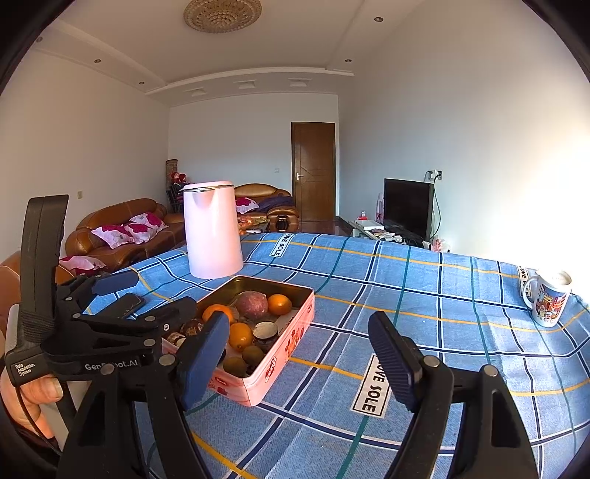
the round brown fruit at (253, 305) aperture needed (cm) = 4.8
